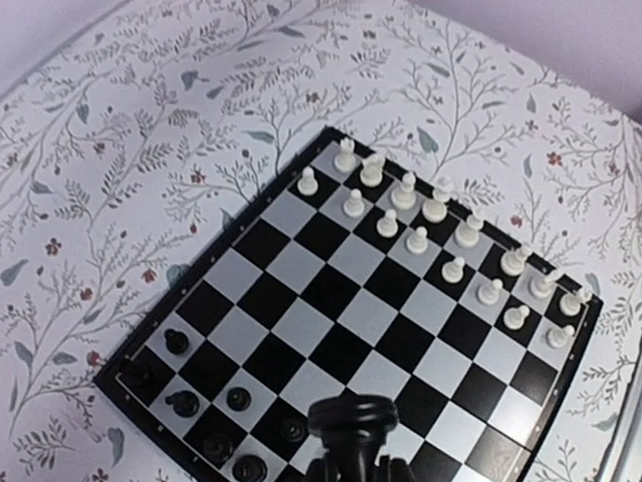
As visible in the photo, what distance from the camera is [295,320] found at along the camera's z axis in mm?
304

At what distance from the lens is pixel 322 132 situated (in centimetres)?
38.6

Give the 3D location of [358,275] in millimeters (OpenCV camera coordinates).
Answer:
(27, 25, 320)

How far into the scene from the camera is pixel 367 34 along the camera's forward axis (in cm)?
48.1

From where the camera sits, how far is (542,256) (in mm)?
351

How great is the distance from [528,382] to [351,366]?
0.127 m

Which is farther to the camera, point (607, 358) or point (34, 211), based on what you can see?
point (34, 211)

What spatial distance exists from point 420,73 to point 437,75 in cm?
1.9

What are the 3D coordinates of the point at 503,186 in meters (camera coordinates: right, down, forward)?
(0.165, -0.051, 0.384)

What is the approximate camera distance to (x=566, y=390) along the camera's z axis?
281 millimetres

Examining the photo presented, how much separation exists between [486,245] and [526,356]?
9.2 centimetres

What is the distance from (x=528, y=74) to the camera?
0.465 m

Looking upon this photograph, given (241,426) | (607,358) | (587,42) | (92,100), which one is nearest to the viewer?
(241,426)

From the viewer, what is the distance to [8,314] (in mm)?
313

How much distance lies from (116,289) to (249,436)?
6.14 inches

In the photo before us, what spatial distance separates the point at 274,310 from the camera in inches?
12.07

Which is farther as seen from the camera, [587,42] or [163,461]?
[587,42]
